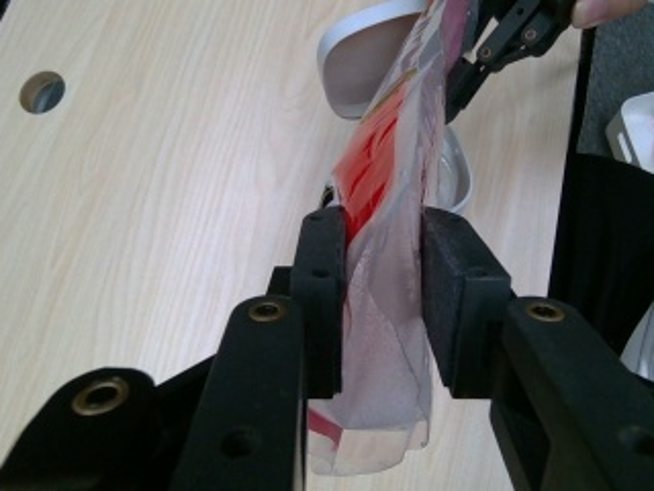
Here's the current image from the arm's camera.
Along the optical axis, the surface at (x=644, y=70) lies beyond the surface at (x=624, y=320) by 24.9 inches.
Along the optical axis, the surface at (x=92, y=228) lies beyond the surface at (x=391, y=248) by 12.6 inches.
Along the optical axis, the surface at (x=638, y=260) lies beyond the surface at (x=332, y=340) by 12.4 inches.
